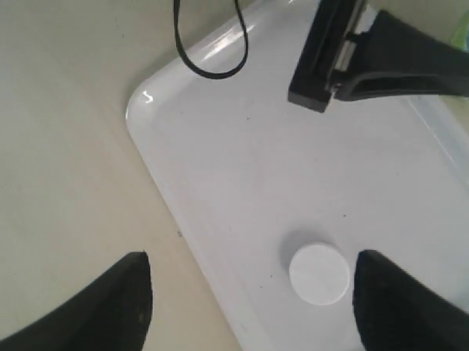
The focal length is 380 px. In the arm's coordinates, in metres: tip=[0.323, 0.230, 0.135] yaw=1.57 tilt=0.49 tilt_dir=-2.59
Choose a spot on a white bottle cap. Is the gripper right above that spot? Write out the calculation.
White bottle cap: at (320, 273)
Spot straight below the gripper: (308, 231)
Gap right in the picture ≈ 0.009 m
Gap up in the picture ≈ -0.028 m
Picture right, in the arm's axes = (cos(yaw), sin(yaw)) = (cos(1.57), sin(1.57)) = (0.001, 1.000)
Picture up, in the arm's axes = (-sin(yaw), cos(yaw)) = (-1.000, 0.001)
Move = gap right × picture right + gap up × picture up = 0.009 × (0.001, 1.000) + (-0.028) × (-1.000, 0.001) = (0.028, 0.009) m
Target = tip + move = (0.323, 0.230) + (0.028, 0.009) = (0.351, 0.239) m
Distance to move = √(0.028² + 0.009²) = 0.029 m
Lined up (within 0.02 m)? 0.029 ≥ 0.02, so no
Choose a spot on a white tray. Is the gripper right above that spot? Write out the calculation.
White tray: at (236, 156)
Spot straight below the gripper: (308, 231)
Gap right in the picture ≈ -0.058 m
Gap up in the picture ≈ 0.056 m
Picture right, in the arm's axes = (cos(yaw), sin(yaw)) = (cos(1.57), sin(1.57)) = (0.001, 1.000)
Picture up, in the arm's axes = (-sin(yaw), cos(yaw)) = (-1.000, 0.001)
Move = gap right × picture right + gap up × picture up = -0.058 × (0.001, 1.000) + 0.056 × (-1.000, 0.001) = (-0.056, -0.058) m
Target = tip + move = (0.323, 0.230) + (-0.056, -0.058) = (0.267, 0.172) m
Distance to move = √((-0.056)² + (-0.058)²) = 0.081 m
Lined up (within 0.02 m)? 0.081 ≥ 0.02, so no
